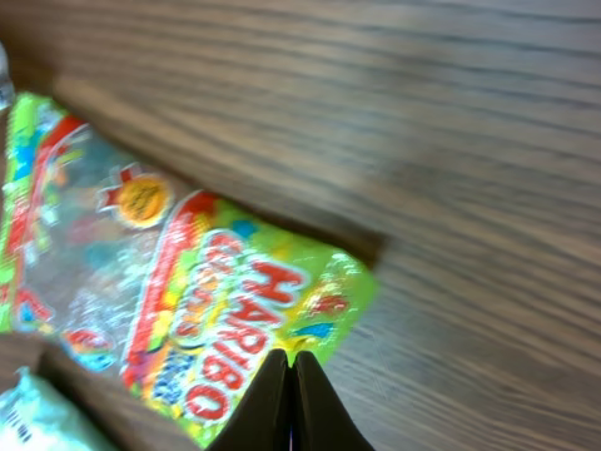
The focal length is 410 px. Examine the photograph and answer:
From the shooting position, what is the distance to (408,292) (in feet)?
0.60

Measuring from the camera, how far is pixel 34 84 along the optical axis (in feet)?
0.66

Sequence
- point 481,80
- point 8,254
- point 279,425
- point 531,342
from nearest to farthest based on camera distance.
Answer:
point 279,425 < point 481,80 < point 531,342 < point 8,254

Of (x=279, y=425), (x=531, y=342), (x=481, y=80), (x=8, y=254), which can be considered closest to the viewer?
(x=279, y=425)

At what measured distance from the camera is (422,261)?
17.8 cm

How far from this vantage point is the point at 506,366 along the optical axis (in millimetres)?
183

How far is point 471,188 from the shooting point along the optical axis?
0.17 m

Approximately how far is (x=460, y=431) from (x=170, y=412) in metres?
0.15

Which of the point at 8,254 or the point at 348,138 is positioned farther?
the point at 8,254

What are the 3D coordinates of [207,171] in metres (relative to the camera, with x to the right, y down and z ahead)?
(-0.044, -0.026, 0.191)

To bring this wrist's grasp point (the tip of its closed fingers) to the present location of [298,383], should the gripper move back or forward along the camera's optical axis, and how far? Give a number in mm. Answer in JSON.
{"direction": "back", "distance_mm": 19}

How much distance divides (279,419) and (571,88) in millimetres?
151

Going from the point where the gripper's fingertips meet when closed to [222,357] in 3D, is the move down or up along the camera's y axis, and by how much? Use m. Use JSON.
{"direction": "down", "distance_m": 0.029}

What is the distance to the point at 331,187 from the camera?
0.586 feet

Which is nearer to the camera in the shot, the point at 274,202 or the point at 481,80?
the point at 481,80

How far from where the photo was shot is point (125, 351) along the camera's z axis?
8.07 inches

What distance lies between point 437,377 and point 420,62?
0.462ft

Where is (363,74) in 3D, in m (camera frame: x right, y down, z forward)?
(0.025, -0.060, 0.162)

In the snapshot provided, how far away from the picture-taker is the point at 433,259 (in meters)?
0.18

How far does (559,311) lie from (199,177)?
0.550 feet

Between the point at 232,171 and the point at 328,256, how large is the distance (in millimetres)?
60

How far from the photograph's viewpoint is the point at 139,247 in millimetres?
187

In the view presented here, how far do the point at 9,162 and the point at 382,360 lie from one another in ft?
0.69

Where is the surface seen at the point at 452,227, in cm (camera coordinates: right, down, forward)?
(6.3, 0.1, 17.1)

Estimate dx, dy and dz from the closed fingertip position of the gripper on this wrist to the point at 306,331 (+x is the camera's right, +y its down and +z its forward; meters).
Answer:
(0.005, 0.013, 0.087)

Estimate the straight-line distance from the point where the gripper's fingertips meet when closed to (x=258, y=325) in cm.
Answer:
9.1

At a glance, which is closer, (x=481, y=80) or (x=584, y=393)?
(x=481, y=80)
